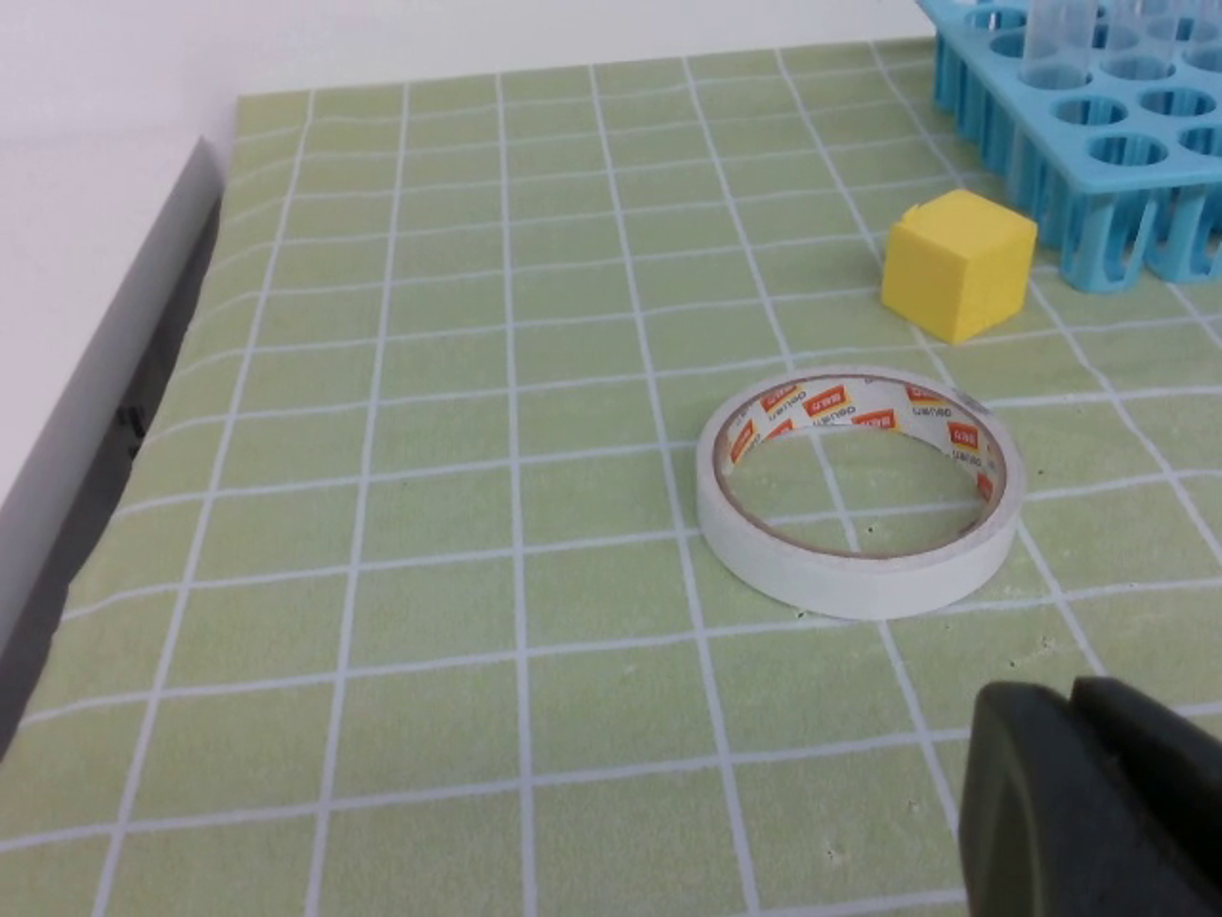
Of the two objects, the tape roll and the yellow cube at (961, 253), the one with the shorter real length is the yellow cube.
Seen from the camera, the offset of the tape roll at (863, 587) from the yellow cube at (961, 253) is 5cm to the left, 10cm down and 8cm back.
